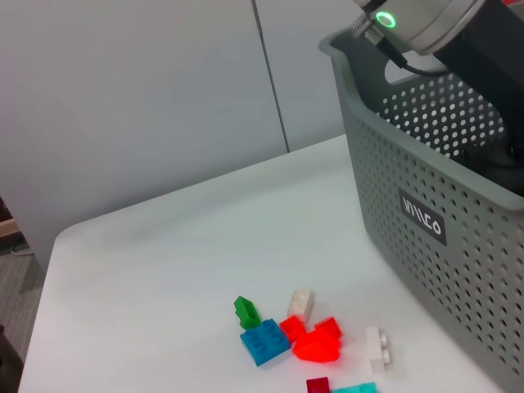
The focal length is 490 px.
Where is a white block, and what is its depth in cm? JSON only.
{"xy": [300, 303], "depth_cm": 42.7}
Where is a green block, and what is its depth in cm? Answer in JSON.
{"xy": [246, 311], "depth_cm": 42.6}
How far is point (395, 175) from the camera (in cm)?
35.1
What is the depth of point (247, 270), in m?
0.505
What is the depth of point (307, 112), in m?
0.724
